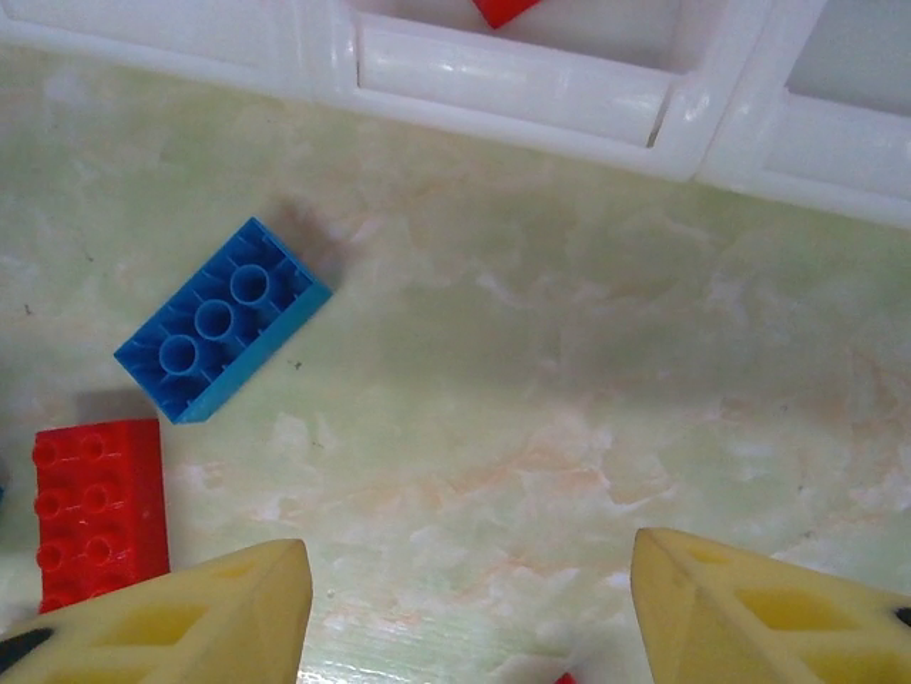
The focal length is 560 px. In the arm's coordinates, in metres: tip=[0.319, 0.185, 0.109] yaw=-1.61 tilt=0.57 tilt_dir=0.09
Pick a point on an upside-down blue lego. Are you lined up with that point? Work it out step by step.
Upside-down blue lego: at (221, 322)
Going straight down, the gripper lands at: (493, 487)
Gap right in the picture ≈ -0.087 m
Gap up in the picture ≈ 0.057 m
Picture right, in the arm's axes = (cos(yaw), sin(yaw)) = (cos(-1.61), sin(-1.61)) = (-0.039, -0.999)
Picture up, in the arm's axes = (-sin(yaw), cos(yaw)) = (0.999, -0.039)
Move = gap right · picture right + gap up · picture up = -0.087 · (-0.039, -0.999) + 0.057 · (0.999, -0.039) = (0.060, 0.085) m
Goal = tip + move = (0.319, 0.185) + (0.060, 0.085) = (0.379, 0.270) m
Length of the move = √(0.060² + 0.085²) = 0.104 m
Lined up (within 0.02 m)? 0.104 ≥ 0.02, so no
